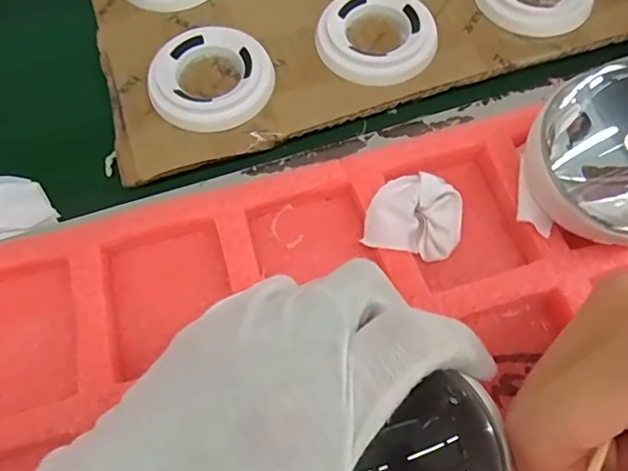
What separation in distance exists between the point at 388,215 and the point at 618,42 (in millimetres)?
201

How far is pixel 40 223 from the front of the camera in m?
0.277

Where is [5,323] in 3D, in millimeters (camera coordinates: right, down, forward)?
(-136, 39, 229)

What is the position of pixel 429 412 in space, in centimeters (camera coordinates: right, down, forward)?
(3.7, 5.7, 16.7)

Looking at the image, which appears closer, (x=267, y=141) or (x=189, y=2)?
(x=267, y=141)

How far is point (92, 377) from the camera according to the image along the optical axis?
216mm

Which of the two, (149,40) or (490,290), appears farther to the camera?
(149,40)

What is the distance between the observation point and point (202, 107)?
29.0 cm

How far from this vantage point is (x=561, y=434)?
0.142 meters

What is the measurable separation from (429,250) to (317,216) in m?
0.057

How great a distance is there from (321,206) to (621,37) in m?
0.219

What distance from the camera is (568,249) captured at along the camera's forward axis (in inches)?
9.38

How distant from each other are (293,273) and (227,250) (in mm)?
33

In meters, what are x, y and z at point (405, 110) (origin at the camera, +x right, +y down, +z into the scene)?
(0.055, -0.075, 0.311)

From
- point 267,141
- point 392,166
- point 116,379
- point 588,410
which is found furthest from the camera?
point 267,141

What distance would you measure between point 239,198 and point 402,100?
12.1cm

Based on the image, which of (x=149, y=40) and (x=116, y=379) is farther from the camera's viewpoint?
(x=149, y=40)

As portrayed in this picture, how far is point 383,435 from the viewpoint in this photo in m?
0.162

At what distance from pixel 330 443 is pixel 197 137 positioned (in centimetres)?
20.2

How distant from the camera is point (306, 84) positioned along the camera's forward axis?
307 millimetres

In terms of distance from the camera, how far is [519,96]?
31.1 cm

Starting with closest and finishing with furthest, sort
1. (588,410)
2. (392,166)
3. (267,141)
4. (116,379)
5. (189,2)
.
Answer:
(588,410)
(116,379)
(392,166)
(267,141)
(189,2)

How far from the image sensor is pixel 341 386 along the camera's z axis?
14.6 cm
